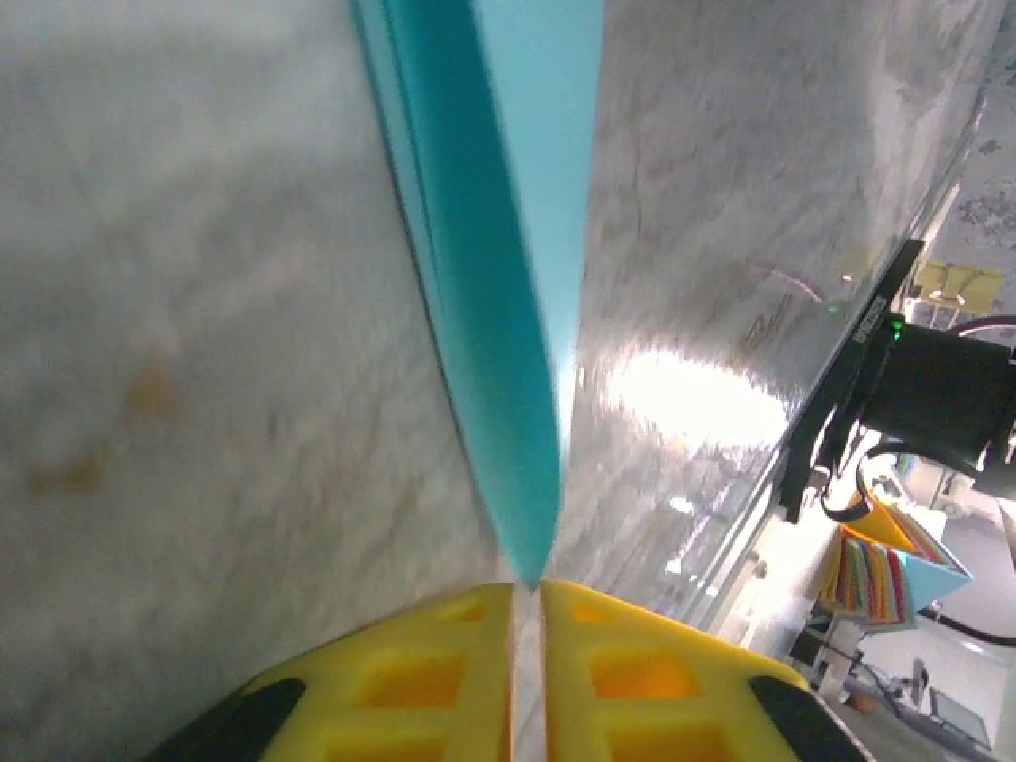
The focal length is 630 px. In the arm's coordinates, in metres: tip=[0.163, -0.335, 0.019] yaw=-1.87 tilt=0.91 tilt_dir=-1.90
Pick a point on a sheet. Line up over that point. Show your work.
Sheet: at (492, 318)
Where the gripper would land: (486, 592)
Gap right in the picture: about -0.001 m
Gap up in the picture: about 0.047 m
Picture right, in the arm's axes = (cos(yaw), sin(yaw)) = (cos(-1.87), sin(-1.87)) = (-0.295, -0.956)
Picture up, in the arm's axes = (-sin(yaw), cos(yaw)) = (0.956, -0.295)
Move = gap right * picture right + gap up * picture up = -0.001 * (-0.295, -0.956) + 0.047 * (0.956, -0.295) = (0.045, -0.013) m
Target = tip + move = (0.163, -0.335) + (0.045, -0.013) = (0.208, -0.348) m
Length of the move = sqrt(0.045^2 + (-0.013)^2) = 0.047 m
Lined up before moving (within 0.02 m)? 0.047 >= 0.02, so no
